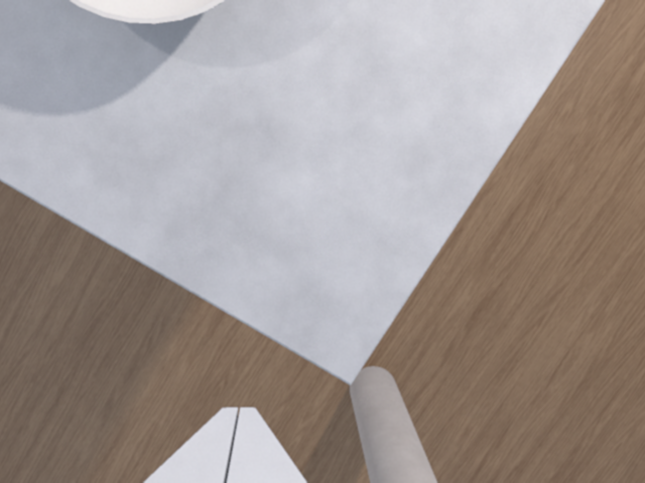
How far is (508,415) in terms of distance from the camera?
1.28 meters

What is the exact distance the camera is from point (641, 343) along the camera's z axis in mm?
1269

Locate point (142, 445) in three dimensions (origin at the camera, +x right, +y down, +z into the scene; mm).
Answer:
(-356, 404, 1257)

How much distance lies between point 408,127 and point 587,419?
40.73 inches

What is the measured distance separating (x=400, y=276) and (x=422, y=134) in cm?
10.5

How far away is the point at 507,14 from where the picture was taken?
1.493 ft

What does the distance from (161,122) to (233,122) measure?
5.1 cm

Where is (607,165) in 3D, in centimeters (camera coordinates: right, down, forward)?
(51.7, -13.9, 120.8)

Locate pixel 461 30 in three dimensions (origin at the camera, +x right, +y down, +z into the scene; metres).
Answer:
(0.096, -0.147, 0.455)

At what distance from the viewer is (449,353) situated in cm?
125.5

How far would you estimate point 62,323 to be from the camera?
1209 mm

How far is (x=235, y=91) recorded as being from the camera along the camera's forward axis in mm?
454

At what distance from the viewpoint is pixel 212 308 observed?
1218 mm

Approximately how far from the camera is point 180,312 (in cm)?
121.6

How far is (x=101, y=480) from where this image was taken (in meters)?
1.27

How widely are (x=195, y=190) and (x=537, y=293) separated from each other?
0.93 m

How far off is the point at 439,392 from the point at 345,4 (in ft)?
3.16
